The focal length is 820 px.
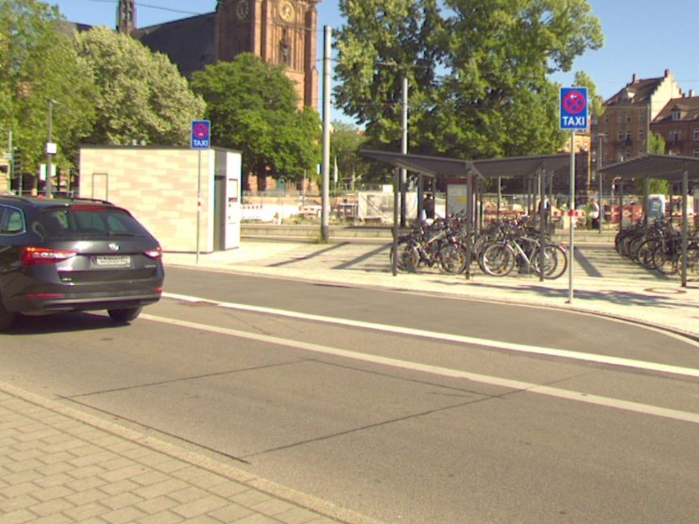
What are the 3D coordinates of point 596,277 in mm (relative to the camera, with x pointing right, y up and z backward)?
(5393, -346, -17597)

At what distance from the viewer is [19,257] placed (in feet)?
29.3

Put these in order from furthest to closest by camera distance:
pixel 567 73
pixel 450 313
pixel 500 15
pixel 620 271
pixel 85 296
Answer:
pixel 567 73
pixel 500 15
pixel 620 271
pixel 450 313
pixel 85 296

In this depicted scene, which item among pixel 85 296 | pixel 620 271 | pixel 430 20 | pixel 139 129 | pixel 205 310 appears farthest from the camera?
pixel 139 129

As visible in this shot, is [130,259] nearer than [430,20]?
Yes

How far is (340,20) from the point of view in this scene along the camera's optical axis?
6040cm

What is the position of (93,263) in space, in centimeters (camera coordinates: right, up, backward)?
(-276, 0, -920)

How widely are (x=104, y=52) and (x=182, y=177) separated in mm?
56559

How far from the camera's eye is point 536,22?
58029mm

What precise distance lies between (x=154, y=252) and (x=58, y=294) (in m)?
1.21

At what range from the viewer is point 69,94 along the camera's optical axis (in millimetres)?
66553

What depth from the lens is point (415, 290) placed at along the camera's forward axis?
14.1 metres

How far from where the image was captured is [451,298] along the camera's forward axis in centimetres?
1298

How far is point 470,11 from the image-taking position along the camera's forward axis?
61.4 metres

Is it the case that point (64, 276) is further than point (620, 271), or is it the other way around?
point (620, 271)

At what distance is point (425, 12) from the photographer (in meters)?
64.1

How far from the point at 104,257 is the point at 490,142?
49.2 m

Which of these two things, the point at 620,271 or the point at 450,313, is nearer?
the point at 450,313

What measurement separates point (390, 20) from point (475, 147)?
44.5 ft

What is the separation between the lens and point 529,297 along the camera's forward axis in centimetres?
1355

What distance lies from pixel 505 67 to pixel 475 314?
48.8 metres

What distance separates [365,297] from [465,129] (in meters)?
46.8

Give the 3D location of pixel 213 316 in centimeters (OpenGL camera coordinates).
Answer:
(-181, -69, -1141)
